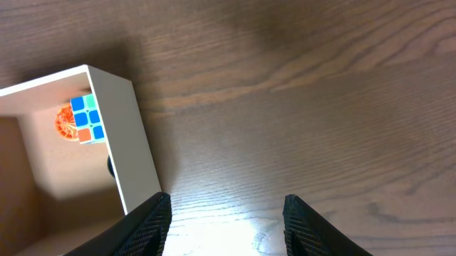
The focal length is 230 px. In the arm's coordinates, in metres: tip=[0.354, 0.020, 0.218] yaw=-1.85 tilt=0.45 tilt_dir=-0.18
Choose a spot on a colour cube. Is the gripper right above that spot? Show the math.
Colour cube: pixel (89, 126)
Spot straight below the gripper: (234, 154)
Offset right in the picture ≈ -0.171 m
Offset up in the picture ≈ 0.036 m
Picture right, in the arm's axes = (cos(yaw), sin(yaw)) = (cos(-1.85), sin(-1.85)) = (-0.276, -0.961)
Picture up, in the arm's axes = (-sin(yaw), cos(yaw)) = (0.961, -0.276)
Move = offset right × picture right + offset up × picture up = -0.171 × (-0.276, -0.961) + 0.036 × (0.961, -0.276) = (0.082, 0.154) m
New position = tip + move = (0.354, 0.020) + (0.082, 0.154) = (0.436, 0.174) m
Distance to move = √(0.082² + 0.154²) = 0.174 m
Lined up (within 0.02 m)? 0.174 ≥ 0.02, so no
